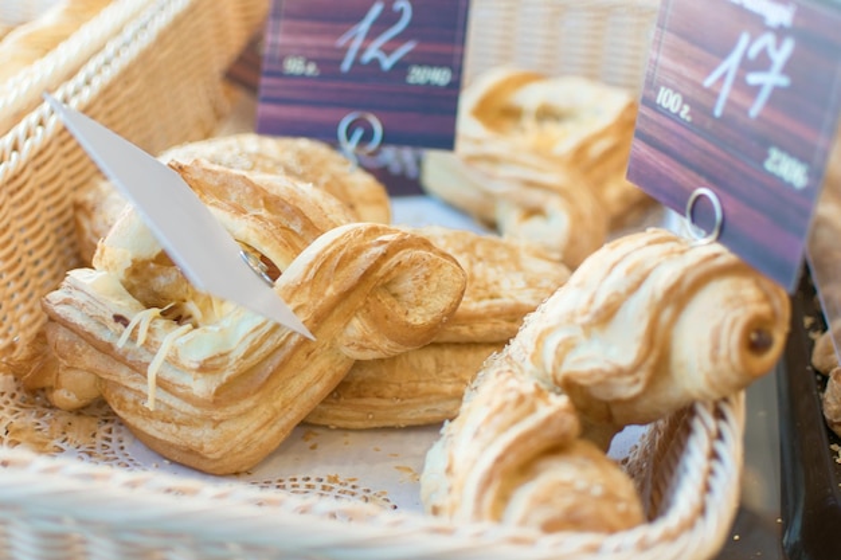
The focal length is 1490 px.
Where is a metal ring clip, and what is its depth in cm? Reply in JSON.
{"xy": [358, 133], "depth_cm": 56.2}
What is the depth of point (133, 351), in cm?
42.8
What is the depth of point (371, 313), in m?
0.436
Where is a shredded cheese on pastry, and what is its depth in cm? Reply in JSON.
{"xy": [161, 351], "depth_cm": 41.9}
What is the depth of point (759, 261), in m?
0.371
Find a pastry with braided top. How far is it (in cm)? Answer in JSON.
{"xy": [233, 348], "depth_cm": 41.6}
